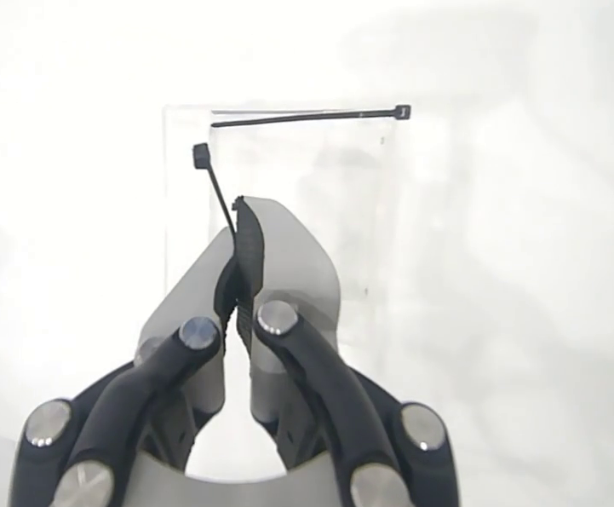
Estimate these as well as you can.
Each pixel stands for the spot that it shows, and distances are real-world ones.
As the crow flies, the point at x=465, y=225 to the point at x=88, y=344 is 229 millimetres.
Measured from the camera, the point at x=108, y=140 is 200 millimetres away.
When the point at x=88, y=344 and the point at x=276, y=343 are compared by distance to the camera, the closer is the point at x=276, y=343.
The depth at the point at x=465, y=225 is 181 millimetres.
Of the point at x=308, y=372 and the point at x=93, y=145, the lower depth value goes to the point at x=308, y=372.
The segment joining the point at x=570, y=147 and the point at x=93, y=145 has a length of 227 millimetres.
Seen from the camera, the point at x=570, y=147 lies at a depth of 168 millimetres.
